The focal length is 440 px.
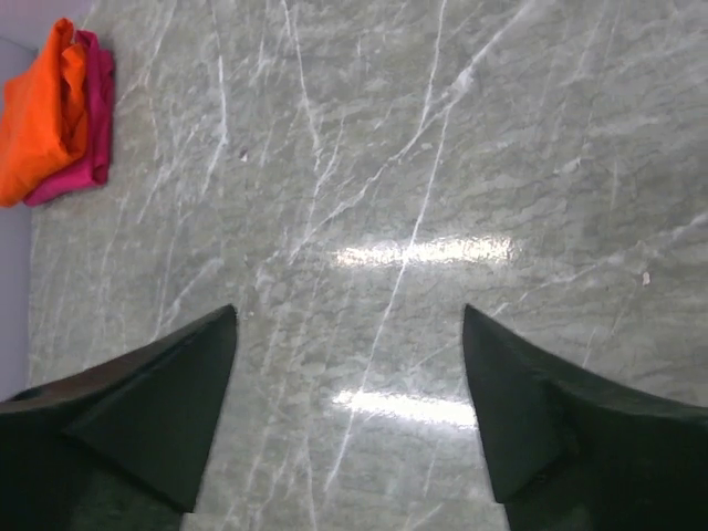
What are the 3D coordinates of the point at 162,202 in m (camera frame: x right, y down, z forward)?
(-0.240, -0.072, 0.517)

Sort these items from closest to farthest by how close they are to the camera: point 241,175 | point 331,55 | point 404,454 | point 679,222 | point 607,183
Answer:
point 679,222, point 607,183, point 404,454, point 331,55, point 241,175

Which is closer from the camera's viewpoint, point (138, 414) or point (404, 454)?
point (138, 414)

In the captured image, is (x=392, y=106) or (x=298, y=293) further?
(x=298, y=293)

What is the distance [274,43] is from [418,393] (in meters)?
0.358

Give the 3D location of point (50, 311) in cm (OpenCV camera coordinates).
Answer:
(-47.7, 7.3, 65.8)

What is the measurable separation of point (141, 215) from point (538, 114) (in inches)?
18.44

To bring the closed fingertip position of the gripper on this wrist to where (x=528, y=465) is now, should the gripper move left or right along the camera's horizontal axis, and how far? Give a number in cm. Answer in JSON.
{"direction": "right", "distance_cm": 3.9}

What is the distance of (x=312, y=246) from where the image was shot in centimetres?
39.3

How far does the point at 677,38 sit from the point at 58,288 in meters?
0.774

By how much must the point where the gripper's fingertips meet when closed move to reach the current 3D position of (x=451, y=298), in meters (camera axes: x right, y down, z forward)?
(0.071, 0.007, 0.172)

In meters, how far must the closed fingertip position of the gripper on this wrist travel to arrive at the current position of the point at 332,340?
0.233

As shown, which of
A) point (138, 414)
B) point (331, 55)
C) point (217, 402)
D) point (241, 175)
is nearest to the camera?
point (138, 414)

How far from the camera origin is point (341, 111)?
1.257ft

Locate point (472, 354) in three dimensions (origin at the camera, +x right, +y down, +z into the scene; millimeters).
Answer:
(34, 28, 134)

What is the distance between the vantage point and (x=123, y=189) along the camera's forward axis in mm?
564

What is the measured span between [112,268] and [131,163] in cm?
14.0

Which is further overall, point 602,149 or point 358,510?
point 358,510

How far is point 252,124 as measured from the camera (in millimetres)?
442

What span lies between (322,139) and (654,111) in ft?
0.824

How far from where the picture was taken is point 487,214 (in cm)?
31.0

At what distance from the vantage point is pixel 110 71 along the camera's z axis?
0.584m

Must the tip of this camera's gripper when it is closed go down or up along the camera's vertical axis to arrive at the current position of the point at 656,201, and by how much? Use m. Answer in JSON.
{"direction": "up", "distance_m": 0.055}

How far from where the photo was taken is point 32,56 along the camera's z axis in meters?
0.770

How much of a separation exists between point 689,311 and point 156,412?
27.7 centimetres

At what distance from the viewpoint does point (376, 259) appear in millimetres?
357

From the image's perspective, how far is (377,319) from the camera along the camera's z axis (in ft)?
1.159
